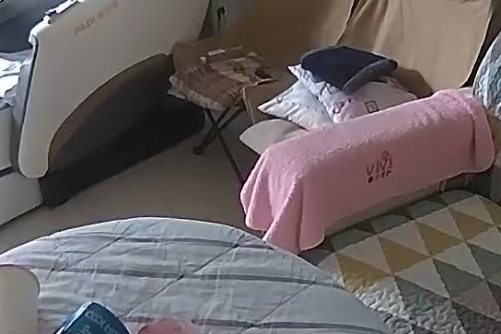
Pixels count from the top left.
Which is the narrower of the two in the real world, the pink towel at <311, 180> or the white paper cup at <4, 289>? the white paper cup
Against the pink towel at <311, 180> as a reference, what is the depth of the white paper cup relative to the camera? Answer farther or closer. closer
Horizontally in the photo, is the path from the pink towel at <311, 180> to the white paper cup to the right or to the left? left
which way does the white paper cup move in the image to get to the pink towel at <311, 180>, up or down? up
